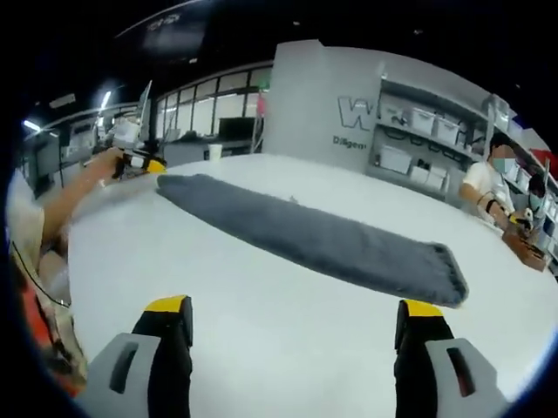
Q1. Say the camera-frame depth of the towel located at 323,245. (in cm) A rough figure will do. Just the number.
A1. 27

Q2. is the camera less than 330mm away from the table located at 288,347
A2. Yep.

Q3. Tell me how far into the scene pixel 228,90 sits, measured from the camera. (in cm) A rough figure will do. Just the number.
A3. 349

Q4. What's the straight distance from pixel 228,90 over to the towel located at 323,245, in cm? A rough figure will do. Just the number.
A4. 472

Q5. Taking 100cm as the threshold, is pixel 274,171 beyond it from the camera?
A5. Nope.

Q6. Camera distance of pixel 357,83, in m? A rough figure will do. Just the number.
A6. 2.03

